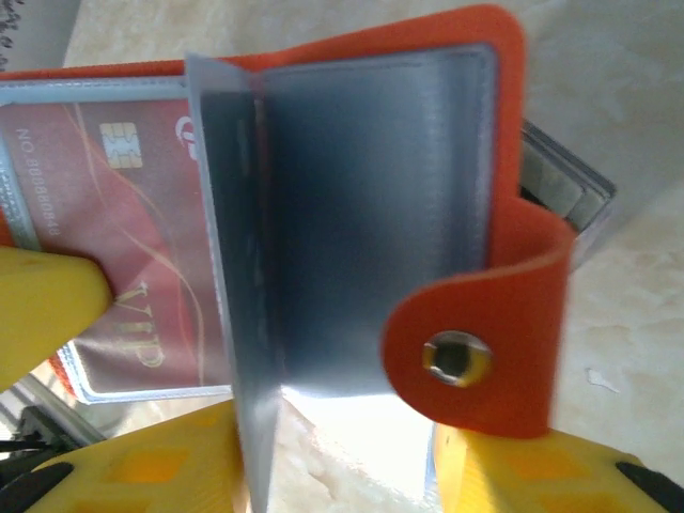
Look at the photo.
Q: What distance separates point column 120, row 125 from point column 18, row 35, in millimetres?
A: 647 millimetres
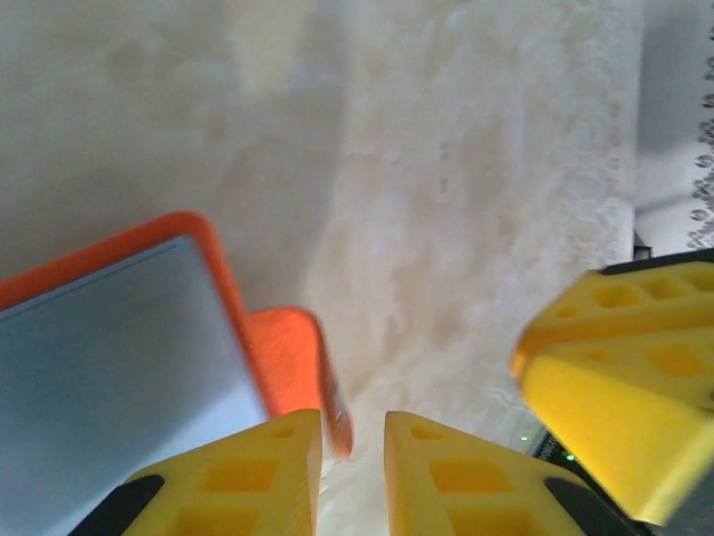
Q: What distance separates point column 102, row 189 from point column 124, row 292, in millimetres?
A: 27 millimetres
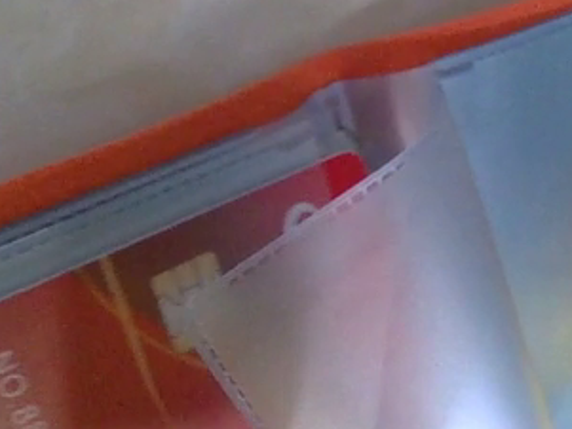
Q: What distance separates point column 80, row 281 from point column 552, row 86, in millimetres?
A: 75 millimetres
